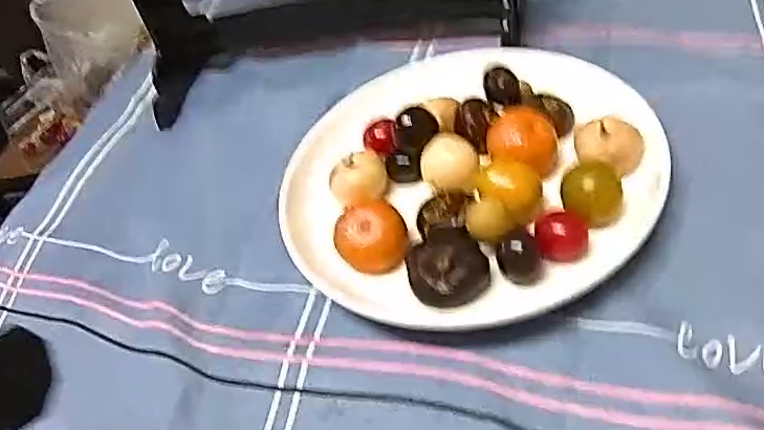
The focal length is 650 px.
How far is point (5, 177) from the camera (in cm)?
110.6
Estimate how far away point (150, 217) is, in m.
0.478
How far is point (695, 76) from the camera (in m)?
0.464
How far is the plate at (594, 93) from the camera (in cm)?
41.7
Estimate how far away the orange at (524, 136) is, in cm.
41.2
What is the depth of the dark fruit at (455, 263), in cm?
36.6
